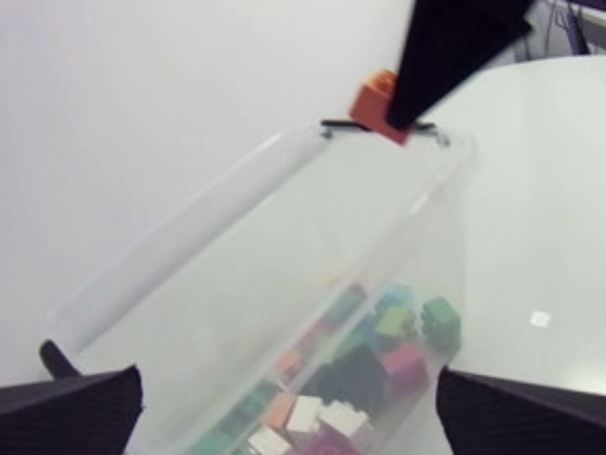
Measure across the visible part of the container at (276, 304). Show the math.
Real size ≈ 23.1 cm
Edges: (204, 192), (396, 427)
Apparent size = √((396 − 204)² + (427 − 192)²) = 303 px
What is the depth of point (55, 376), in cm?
23.8
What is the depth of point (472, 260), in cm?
46.1
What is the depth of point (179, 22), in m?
0.586
